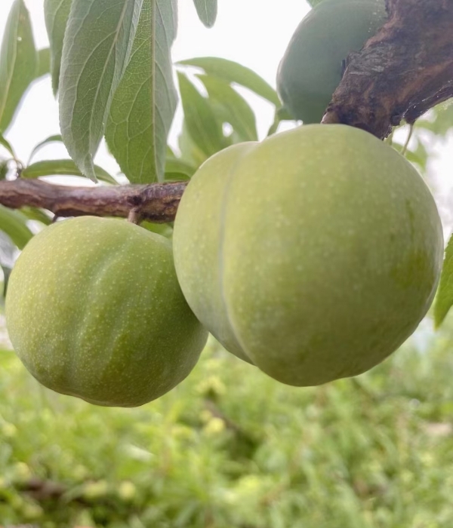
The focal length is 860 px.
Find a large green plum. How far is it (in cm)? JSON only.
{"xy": [309, 251], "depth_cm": 15.7}
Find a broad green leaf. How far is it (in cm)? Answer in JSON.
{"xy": [235, 75], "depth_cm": 28.4}
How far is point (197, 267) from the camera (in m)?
0.172
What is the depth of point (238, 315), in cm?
16.3
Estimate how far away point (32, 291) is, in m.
0.191
